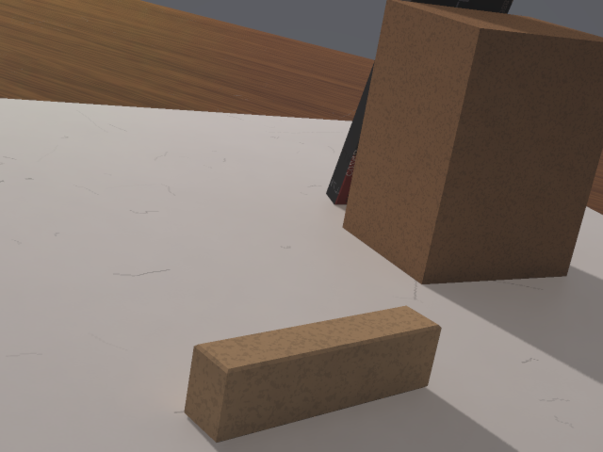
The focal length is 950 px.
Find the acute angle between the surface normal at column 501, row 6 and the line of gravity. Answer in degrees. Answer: 74°
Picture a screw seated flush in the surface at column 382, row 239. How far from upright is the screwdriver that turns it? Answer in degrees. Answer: 90°
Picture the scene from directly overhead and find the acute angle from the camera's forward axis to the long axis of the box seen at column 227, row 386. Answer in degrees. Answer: 48°
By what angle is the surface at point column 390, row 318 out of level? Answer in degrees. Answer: 0°
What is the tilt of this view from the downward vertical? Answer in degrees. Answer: 71°
